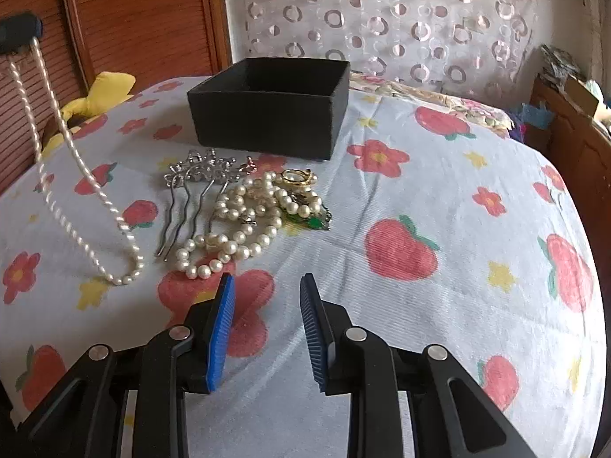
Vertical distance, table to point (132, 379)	5.2cm
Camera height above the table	12.7cm
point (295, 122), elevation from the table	3.3cm
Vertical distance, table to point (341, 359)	4.5cm
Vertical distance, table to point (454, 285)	0.0cm
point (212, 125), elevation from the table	2.4cm
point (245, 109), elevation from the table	4.2cm
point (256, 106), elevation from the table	4.5cm
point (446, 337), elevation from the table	0.0cm
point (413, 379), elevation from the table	4.6cm
